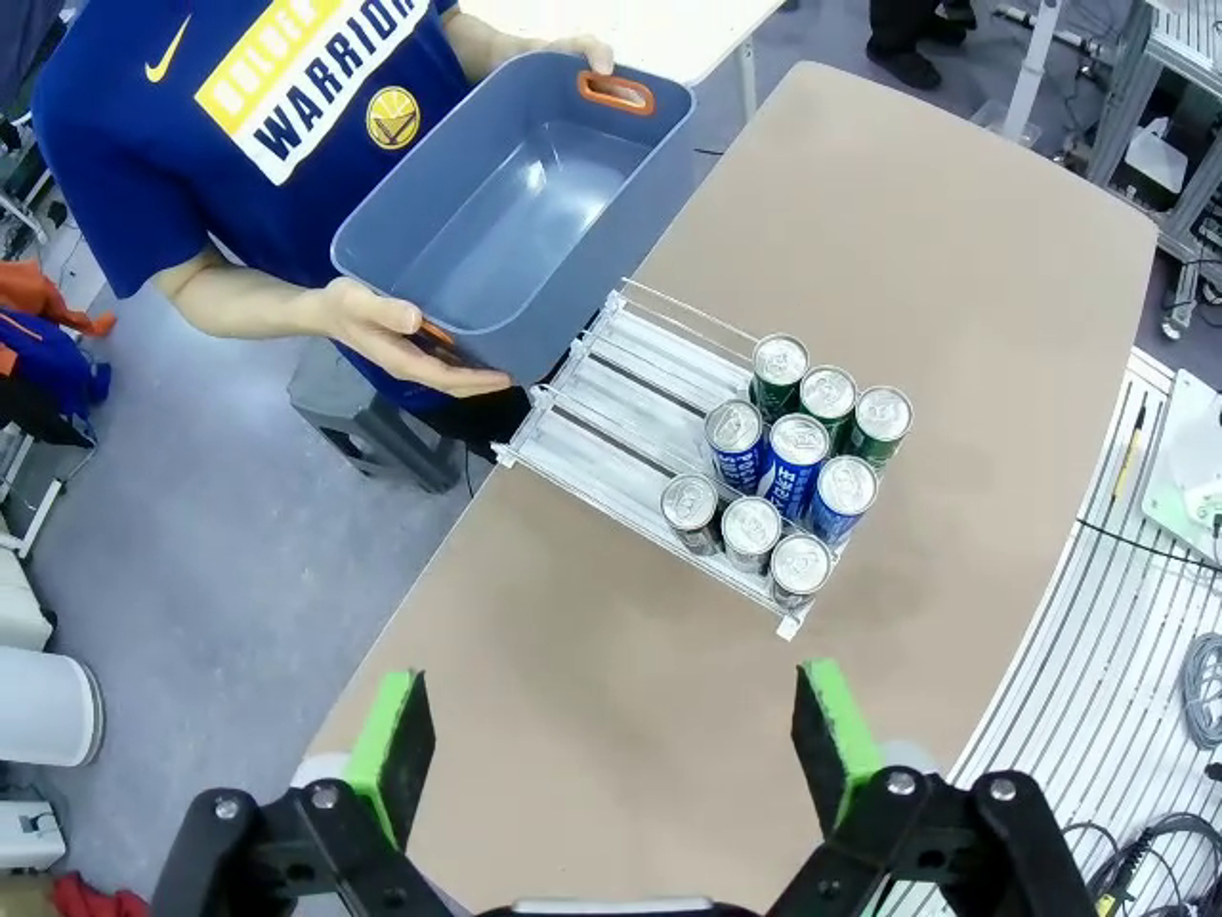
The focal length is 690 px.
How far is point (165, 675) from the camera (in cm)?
172.8
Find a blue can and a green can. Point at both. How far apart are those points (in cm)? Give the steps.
Blue can: pixel (732, 425), depth ≈ 59.4 cm
Green can: pixel (778, 362), depth ≈ 60.4 cm
Gap in the image plane ≈ 7.3 cm
Depth gap = 60.4 − 59.4 = 1.0 cm
Total distance = √(gap in the image plane² + depth gap²) = √(7.3² + 1.0²) = 7.4 cm
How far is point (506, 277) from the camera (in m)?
0.586
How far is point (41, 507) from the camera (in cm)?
198.1
